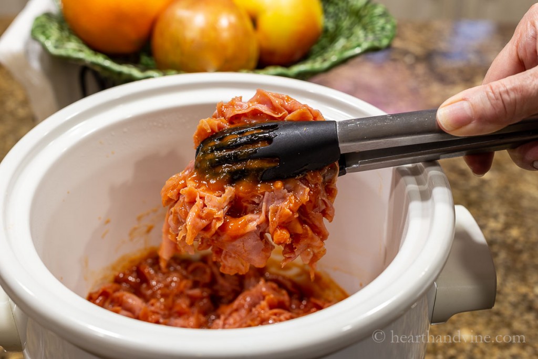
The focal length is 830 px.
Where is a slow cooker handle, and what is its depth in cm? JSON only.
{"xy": [465, 272], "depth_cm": 45.6}
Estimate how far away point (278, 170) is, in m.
0.455
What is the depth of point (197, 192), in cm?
45.9
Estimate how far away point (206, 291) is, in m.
0.562
